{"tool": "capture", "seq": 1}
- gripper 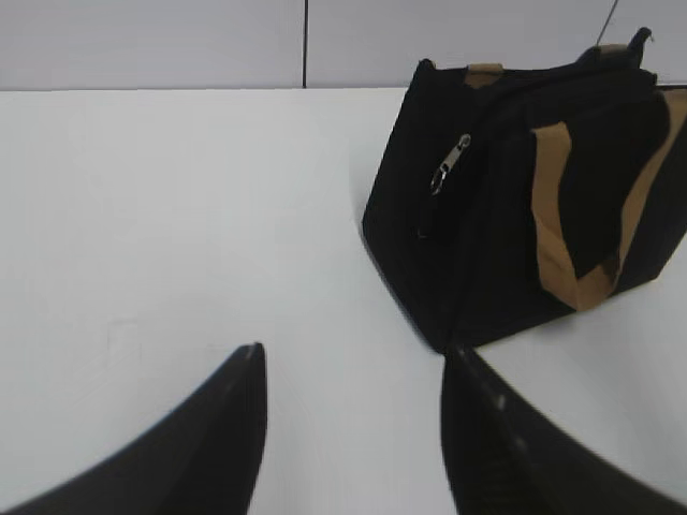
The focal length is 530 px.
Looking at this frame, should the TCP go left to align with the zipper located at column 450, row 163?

No

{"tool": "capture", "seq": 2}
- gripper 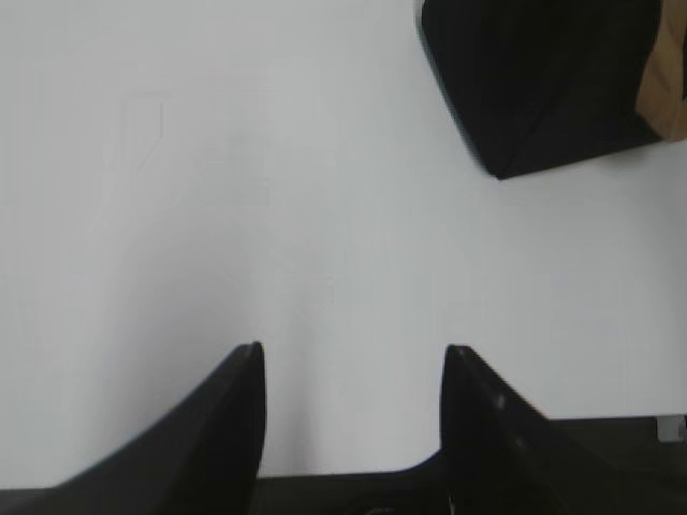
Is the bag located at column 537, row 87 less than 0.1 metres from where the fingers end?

No

